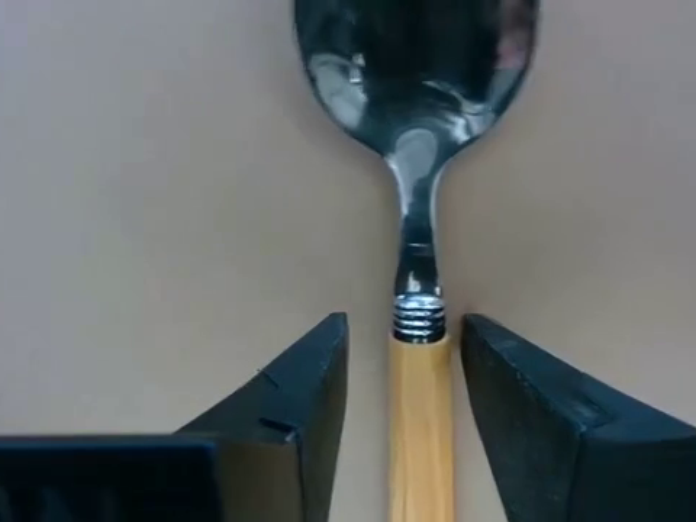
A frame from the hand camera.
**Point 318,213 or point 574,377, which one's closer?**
point 574,377

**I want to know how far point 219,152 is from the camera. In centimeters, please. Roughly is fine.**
11

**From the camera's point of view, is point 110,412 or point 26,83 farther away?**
point 110,412

